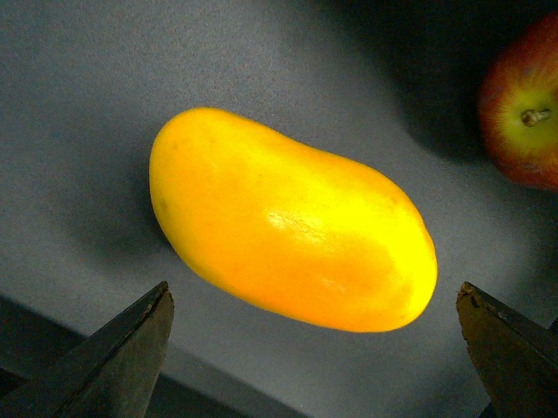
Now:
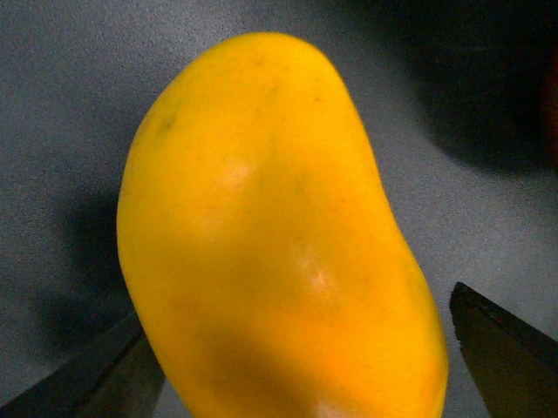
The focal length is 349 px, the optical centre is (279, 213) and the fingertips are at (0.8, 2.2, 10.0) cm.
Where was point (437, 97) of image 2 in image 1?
[409, 100]
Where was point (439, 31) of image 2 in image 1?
[411, 55]
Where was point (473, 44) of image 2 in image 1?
[434, 67]
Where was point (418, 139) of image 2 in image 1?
[397, 128]
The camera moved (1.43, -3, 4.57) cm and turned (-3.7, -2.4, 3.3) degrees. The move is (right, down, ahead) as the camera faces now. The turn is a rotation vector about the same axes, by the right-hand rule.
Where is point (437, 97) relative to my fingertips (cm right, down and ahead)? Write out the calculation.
Same point in image 1: (409, 100)
Lens distortion: small
Without the rotation = (409, 100) rotated by (3.7, 2.4, -3.3) degrees = (422, 64)
Parallax in y = 64 − 97 = -33 px
Pixels from centre = 64 − 213 = -149 px
Depth = (focal length × move down − pixels from centre × move ahead) / parallax = (349 × (-3) − (-149) × 4.57) / (-33) = (-1047 − (-680.93)) / (-33) = -366.07 / (-33) = 11.1 cm
Right of the camera = (x − centre x) × depth / focal length = (437 − 279) × 11.1 / 349 = 5.0 cm
Down from the camera = (y − centre y) × depth / focal length = (97 − 213) × 11.1 / 349 = -3.7 cm
From the fingertips = (right, down, depth) − fingertips = (5.0, -3.7, 11.1) − (0.8, 2.2, 10.0) = (4.2, -5.9, 1.1) cm
Would closing now pinch that exact spot? no
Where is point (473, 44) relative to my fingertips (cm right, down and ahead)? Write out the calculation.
Same point in image 1: (434, 67)
Lens distortion: small
Without the rotation = (434, 67) rotated by (3.7, 2.4, -3.3) degrees = (447, 27)
Parallax in x = 447 − 473 = -26 px
Pixels from centre = 447 − 279 = 168 px
Depth = (focal length × move right − pixels from centre × move ahead) / parallax = (349 × 1.43 − 168 × 4.57) / (-26) = (499.07 − 767.76) / (-26) = -268.69 / (-26) = 10.3 cm
Right of the camera = (x − centre x) × depth / focal length = (473 − 279) × 10.3 / 349 = 5.7 cm
Down from the camera = (y − centre y) × depth / focal length = (44 − 213) × 10.3 / 349 = -5.0 cm
From the fingertips = (right, down, depth) − fingertips = (5.7, -5.0, 10.3) − (0.8, 2.2, 10.0) = (4.9, -7.2, 0.3) cm
Would closing now pinch that exact spot? no
